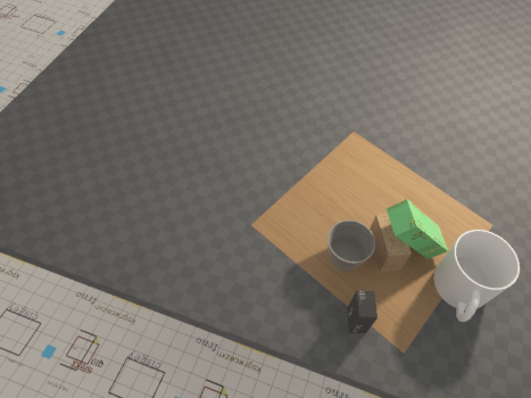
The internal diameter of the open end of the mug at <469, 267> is 0.084 m.
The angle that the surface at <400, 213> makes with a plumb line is 49°.
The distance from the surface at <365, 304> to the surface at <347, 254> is 0.120 m.
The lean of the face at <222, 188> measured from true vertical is 90°.
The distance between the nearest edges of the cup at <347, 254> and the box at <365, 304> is 0.046 m.
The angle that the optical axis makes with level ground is 58°.
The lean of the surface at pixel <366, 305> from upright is 90°.
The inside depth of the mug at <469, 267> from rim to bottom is 0.082 m.
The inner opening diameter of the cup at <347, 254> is 0.065 m.
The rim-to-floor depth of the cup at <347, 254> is 0.050 m.
